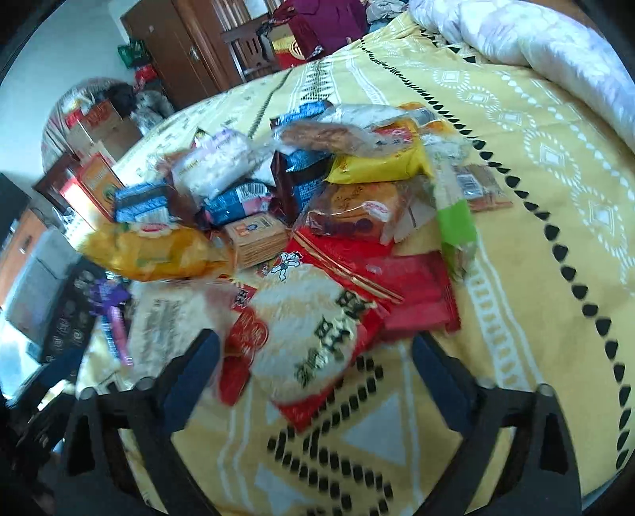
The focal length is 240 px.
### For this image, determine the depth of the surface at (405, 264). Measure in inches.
5.3 inches from the camera.

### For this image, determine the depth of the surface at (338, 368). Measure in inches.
4.2 inches from the camera.

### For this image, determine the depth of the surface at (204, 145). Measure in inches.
8.6 inches from the camera.

